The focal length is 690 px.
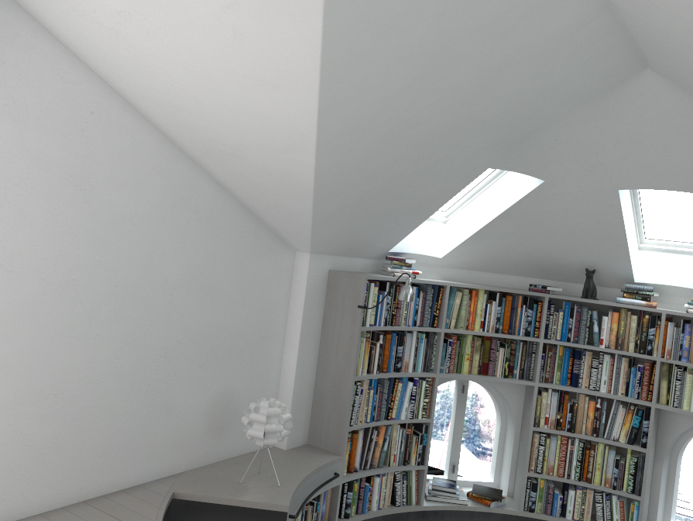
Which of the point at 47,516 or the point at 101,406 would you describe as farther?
the point at 101,406

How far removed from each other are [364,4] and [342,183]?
1.64 metres

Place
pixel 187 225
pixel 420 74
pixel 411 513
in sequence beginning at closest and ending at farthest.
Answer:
pixel 420 74 < pixel 187 225 < pixel 411 513

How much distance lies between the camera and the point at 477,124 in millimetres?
3983

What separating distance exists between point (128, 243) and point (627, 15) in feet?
9.35

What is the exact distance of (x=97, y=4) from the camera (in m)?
2.94

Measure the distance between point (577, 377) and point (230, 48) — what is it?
14.5ft

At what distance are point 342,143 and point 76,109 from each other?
1.38m

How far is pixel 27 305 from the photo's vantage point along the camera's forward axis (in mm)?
3402

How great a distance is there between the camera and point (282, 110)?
10.7 feet

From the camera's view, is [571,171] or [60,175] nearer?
[60,175]

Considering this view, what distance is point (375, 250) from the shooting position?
559cm

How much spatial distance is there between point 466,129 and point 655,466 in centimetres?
376

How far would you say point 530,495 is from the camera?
237 inches

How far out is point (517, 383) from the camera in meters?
5.99

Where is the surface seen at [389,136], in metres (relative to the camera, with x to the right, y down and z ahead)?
(0.24, -0.67, 3.70)

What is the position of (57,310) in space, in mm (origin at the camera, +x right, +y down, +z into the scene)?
(-1492, 257, 3547)

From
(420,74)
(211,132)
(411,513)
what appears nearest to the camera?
(420,74)

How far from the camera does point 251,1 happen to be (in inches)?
101

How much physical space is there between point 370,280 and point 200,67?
8.85 ft

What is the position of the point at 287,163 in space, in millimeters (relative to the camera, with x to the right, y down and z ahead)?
(-328, -538, 3802)

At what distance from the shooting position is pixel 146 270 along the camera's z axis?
4009mm

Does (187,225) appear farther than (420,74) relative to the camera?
Yes
